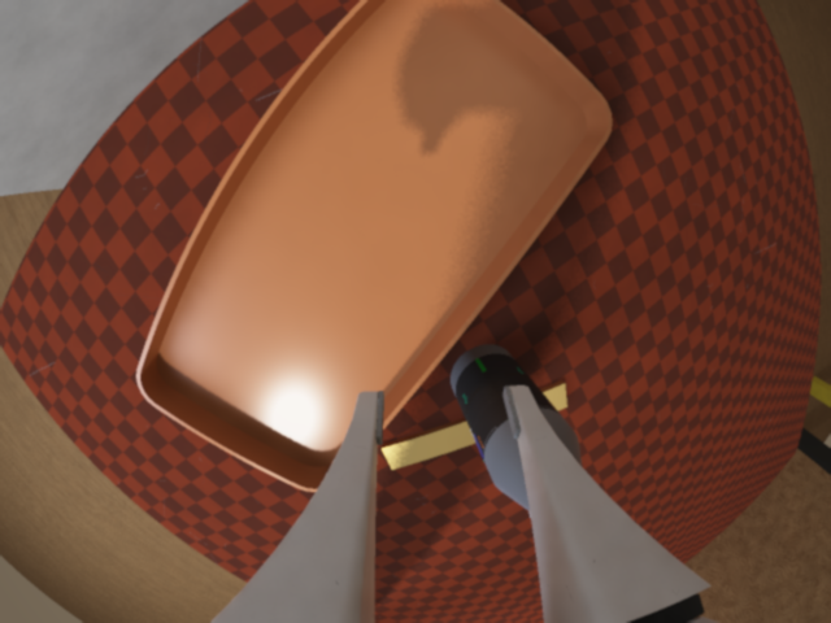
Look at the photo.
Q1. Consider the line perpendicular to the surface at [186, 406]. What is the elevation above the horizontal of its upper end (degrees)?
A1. 1

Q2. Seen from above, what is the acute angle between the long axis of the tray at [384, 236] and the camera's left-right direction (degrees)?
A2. 53

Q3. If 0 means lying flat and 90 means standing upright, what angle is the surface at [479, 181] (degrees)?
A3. 0

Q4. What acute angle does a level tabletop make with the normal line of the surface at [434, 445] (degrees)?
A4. 90

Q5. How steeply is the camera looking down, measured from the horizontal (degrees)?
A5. 70

